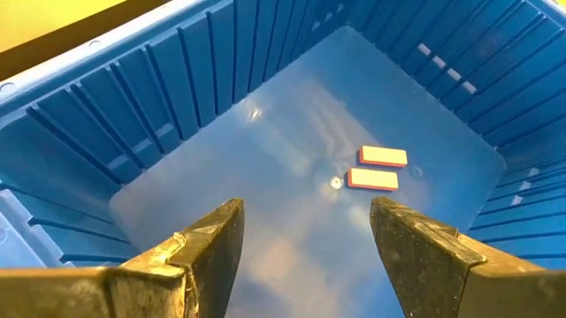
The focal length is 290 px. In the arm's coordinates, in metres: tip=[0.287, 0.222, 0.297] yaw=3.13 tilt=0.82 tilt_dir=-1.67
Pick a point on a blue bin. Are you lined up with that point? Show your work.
Blue bin: pixel (133, 116)
Spot straight below the gripper: (276, 271)
Error right in the picture ≈ -0.135 m
Error up in the picture ≈ 0.116 m
Picture right, in the arm's axes = (cos(yaw), sin(yaw)) = (cos(3.13), sin(3.13)) = (-1.000, 0.012)
Picture up, in the arm's axes = (-sin(yaw), cos(yaw)) = (-0.012, -1.000)
Move = error right * picture right + error up * picture up = -0.135 * (-1.000, 0.012) + 0.116 * (-0.012, -1.000) = (0.134, -0.118) m
New position = tip + move = (0.287, 0.222) + (0.134, -0.118) = (0.421, 0.104) m
Length of the move = sqrt(0.134^2 + (-0.118)^2) = 0.179 m
Lined up (within 0.02 m)? 0.179 >= 0.02, so no
